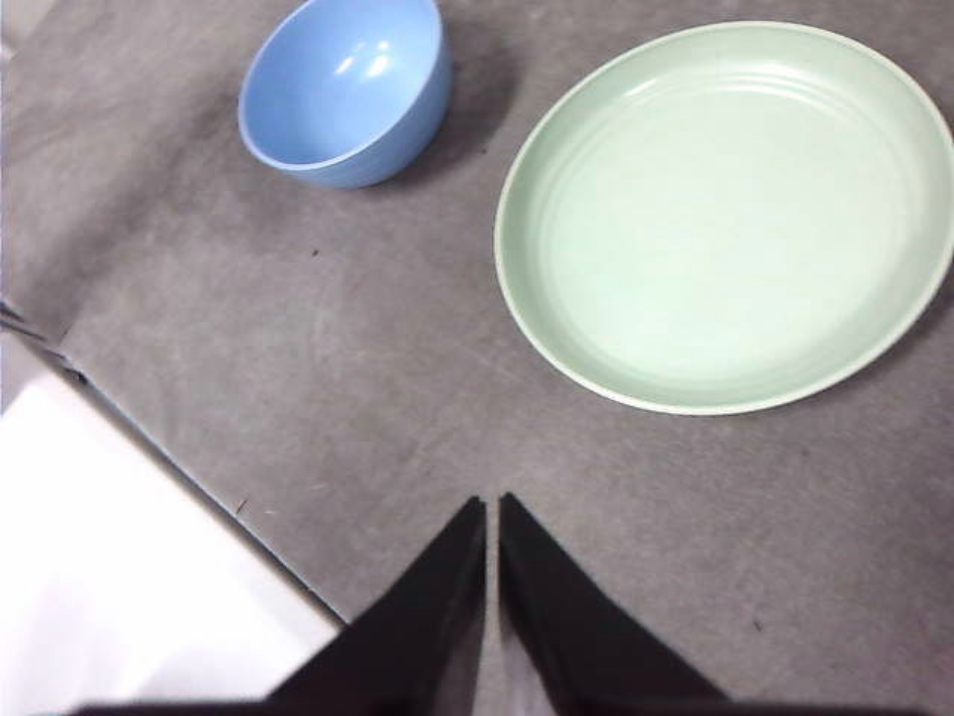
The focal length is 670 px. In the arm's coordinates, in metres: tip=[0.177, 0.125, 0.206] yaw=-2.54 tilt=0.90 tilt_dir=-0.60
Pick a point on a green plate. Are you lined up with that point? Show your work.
Green plate: pixel (723, 230)
Where the gripper would land if lowered straight down: (673, 608)
Gap right in the picture ≈ 0.044 m
Gap up in the picture ≈ 0.170 m
Picture right, in the arm's axes = (cos(yaw), sin(yaw)) = (cos(-2.54), sin(-2.54)) = (-0.824, -0.566)
Picture up, in the arm's axes = (-sin(yaw), cos(yaw)) = (0.566, -0.824)
Move = gap right × picture right + gap up × picture up = 0.044 × (-0.824, -0.566) + 0.170 × (0.566, -0.824) = (0.060, -0.165) m
New position = tip + move = (0.177, 0.125) + (0.060, -0.165) = (0.237, -0.040) m
Length of the move = √(0.060² + (-0.165)²) = 0.176 m
Lined up (within 0.02 m)? 0.176 ≥ 0.02, so no
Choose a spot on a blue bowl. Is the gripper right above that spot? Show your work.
Blue bowl: pixel (346, 90)
Where the gripper would land if lowered straight down: (673, 608)
Gap right in the picture ≈ -0.174 m
Gap up in the picture ≈ 0.327 m
Picture right, in the arm's axes = (cos(yaw), sin(yaw)) = (cos(-2.54), sin(-2.54)) = (-0.824, -0.566)
Picture up, in the arm's axes = (-sin(yaw), cos(yaw)) = (0.566, -0.824)
Move = gap right × picture right + gap up × picture up = -0.174 × (-0.824, -0.566) + 0.327 × (0.566, -0.824) = (0.328, -0.171) m
New position = tip + move = (0.177, 0.125) + (0.328, -0.171) = (0.505, -0.046) m
Length of the move = √(0.328² + (-0.171)²) = 0.370 m
Lined up (within 0.02 m)? 0.370 ≥ 0.02, so no
